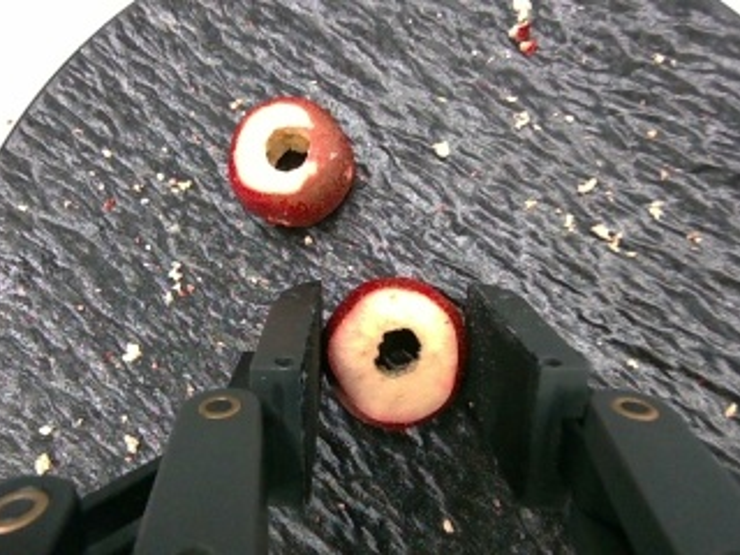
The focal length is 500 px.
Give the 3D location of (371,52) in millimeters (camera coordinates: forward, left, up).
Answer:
(127, 0, 57)

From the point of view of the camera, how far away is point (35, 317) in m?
0.125

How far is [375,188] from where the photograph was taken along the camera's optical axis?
125 millimetres

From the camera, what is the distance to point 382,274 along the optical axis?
0.403 feet

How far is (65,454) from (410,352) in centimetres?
9.2

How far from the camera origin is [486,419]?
0.292ft

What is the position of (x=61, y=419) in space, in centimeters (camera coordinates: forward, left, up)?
(12.1, 7.7, -3.6)

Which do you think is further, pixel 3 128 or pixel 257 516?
pixel 3 128

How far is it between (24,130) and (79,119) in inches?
0.57

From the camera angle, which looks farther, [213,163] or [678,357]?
[213,163]

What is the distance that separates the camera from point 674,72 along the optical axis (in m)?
0.112

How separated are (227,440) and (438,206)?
0.263 feet

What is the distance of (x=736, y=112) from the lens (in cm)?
10.8

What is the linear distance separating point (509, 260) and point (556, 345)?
0.045m

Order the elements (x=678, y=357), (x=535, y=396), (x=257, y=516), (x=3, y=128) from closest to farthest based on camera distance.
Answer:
(x=257, y=516)
(x=535, y=396)
(x=678, y=357)
(x=3, y=128)

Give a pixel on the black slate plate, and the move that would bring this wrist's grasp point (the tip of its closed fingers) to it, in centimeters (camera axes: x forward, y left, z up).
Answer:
(674,209), offset (-0.2, -6.2, 2.3)

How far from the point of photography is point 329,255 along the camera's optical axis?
125 millimetres

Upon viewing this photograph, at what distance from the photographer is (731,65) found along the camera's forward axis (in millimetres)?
108
